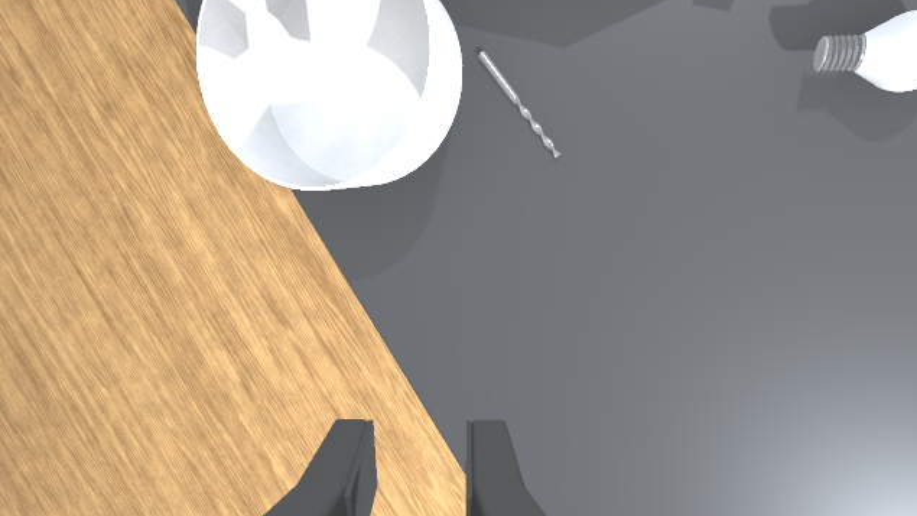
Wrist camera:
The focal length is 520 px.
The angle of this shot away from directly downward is 18 deg.
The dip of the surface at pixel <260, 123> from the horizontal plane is 87 deg.
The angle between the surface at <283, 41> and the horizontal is 0 deg.
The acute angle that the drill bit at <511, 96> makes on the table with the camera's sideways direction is 52 deg.
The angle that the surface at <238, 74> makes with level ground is 87 deg.
